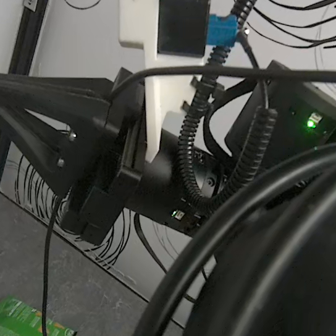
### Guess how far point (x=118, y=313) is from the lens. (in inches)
30.9 in from the camera.

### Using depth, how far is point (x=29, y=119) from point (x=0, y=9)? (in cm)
About 63.8 cm apart.

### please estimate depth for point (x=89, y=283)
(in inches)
Depth: 32.2 in.

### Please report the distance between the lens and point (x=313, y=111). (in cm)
That's 24.7 cm.

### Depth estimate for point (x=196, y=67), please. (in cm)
Maybe 21.4 cm.

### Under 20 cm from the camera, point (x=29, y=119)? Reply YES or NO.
NO

